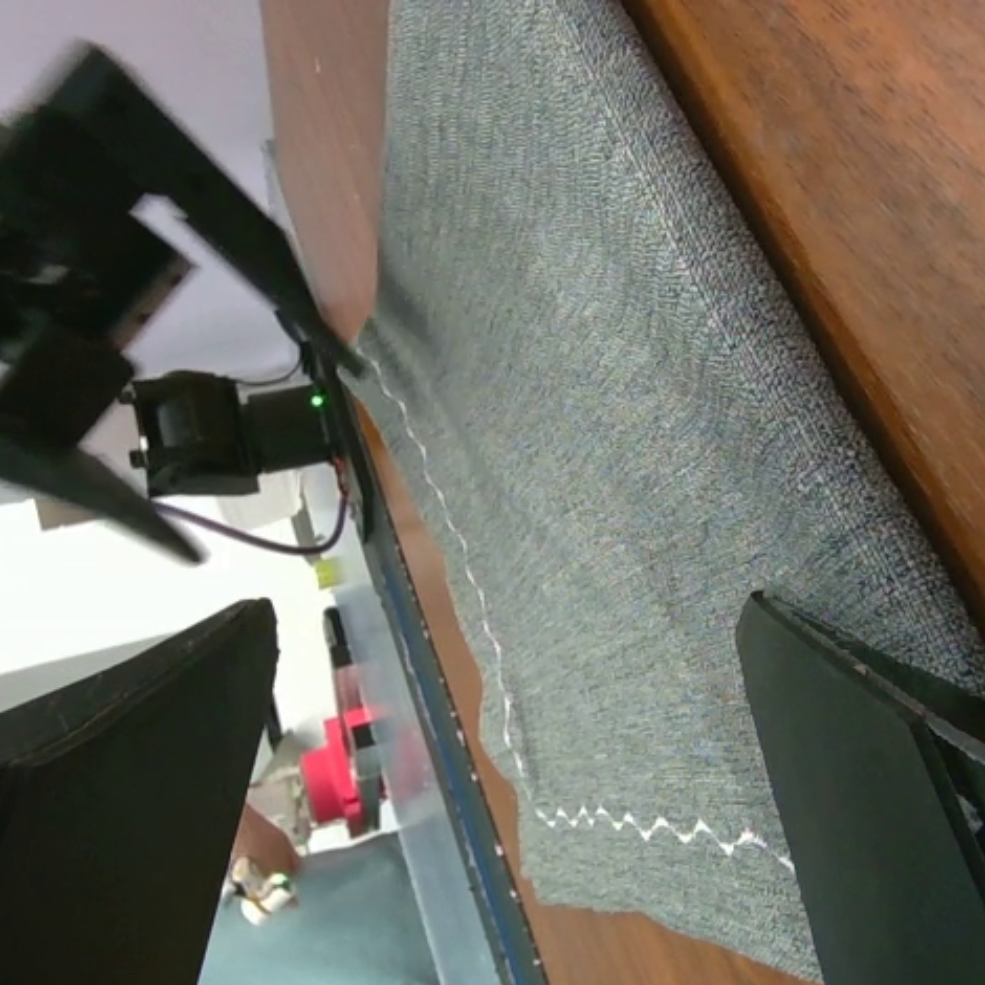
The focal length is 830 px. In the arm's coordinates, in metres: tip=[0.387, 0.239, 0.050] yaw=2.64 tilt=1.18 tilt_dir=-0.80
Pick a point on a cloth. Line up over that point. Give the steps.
Cloth: at (627, 445)
Going straight down, the gripper lands at: (700, 561)
Offset right in the image ≈ -0.031 m
Offset up in the image ≈ 0.010 m
Image right, in the arm's axes = (cos(yaw), sin(yaw)) = (cos(2.64), sin(2.64)) = (-0.877, 0.481)
Image up, in the arm's axes = (-sin(yaw), cos(yaw)) = (-0.481, -0.877)
Move = offset right × image right + offset up × image up = -0.031 × (-0.877, 0.481) + 0.010 × (-0.481, -0.877) = (0.022, -0.024) m
Target = tip + move = (0.387, 0.239) + (0.022, -0.024) = (0.409, 0.215) m
Length of the move = √(0.022² + (-0.024)²) = 0.033 m
Lined up before the move (within 0.02 m)? 0.033 ≥ 0.02, so no
